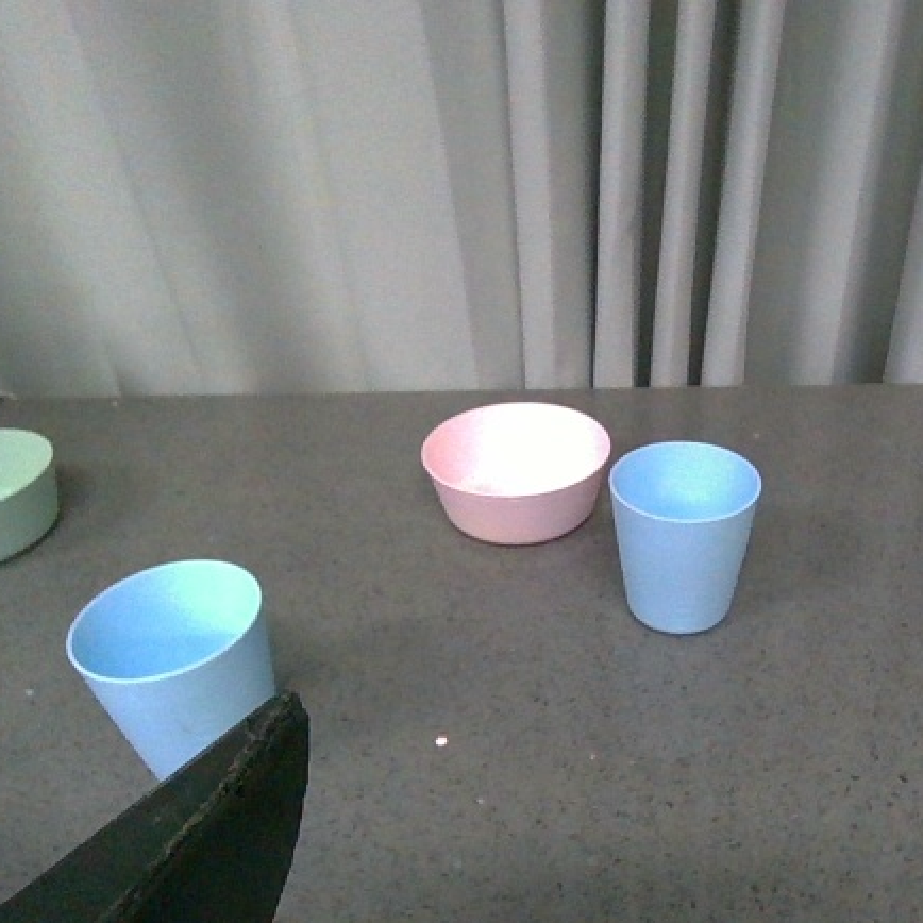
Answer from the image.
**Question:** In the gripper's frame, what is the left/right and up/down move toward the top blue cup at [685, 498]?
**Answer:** 4.6cm to the right / 15.4cm down

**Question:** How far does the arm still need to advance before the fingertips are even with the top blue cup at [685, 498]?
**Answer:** 33.6cm

